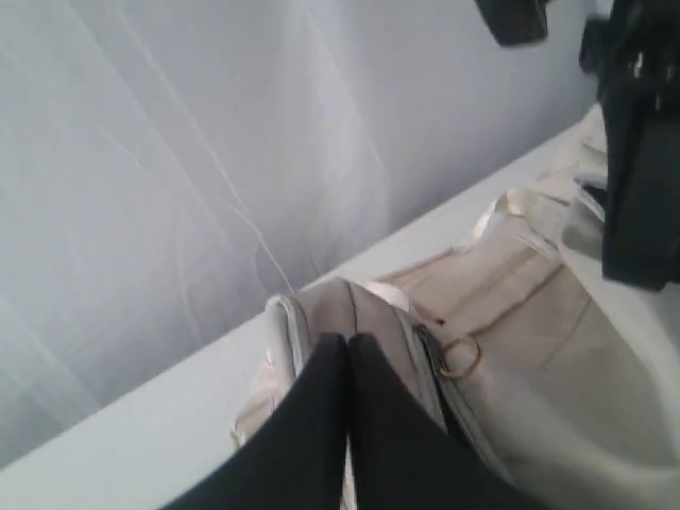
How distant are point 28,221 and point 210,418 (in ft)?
1.06

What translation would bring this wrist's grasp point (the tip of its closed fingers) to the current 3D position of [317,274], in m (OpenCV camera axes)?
(-0.036, 0.037, 0.721)

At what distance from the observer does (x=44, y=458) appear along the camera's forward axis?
0.65 m

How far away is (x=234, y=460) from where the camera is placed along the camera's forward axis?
6.9cm

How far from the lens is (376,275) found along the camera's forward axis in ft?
2.31

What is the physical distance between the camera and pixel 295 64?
681 millimetres

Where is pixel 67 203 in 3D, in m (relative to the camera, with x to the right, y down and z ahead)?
(-0.332, -0.035, 0.646)

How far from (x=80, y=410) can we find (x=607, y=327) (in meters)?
0.70

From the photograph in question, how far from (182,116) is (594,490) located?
0.57 metres

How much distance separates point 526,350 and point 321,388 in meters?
0.40

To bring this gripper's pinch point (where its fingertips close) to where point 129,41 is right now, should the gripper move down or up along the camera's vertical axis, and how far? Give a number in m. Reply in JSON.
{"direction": "up", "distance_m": 0.243}

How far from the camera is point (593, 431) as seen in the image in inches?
13.88

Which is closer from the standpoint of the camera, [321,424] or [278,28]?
[321,424]

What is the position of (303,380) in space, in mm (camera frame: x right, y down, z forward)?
(-6, 27, 94)

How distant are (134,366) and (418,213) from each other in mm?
491

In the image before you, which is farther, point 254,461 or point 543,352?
point 543,352

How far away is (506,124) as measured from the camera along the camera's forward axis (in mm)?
860

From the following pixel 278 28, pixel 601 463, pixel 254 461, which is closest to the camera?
pixel 254 461

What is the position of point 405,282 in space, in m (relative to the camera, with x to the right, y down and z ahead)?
(0.075, 0.057, 0.588)

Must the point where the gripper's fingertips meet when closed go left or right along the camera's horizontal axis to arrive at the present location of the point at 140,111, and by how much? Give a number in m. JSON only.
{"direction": "left", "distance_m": 0.238}

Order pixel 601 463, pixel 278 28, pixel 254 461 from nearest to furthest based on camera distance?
pixel 254 461, pixel 601 463, pixel 278 28

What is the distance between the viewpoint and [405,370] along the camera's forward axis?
1.102ft

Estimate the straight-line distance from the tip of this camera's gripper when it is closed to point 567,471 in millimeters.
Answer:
279

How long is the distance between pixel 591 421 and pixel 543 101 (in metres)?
0.64

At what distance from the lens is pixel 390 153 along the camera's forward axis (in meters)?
0.79

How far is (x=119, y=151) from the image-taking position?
64.2 centimetres
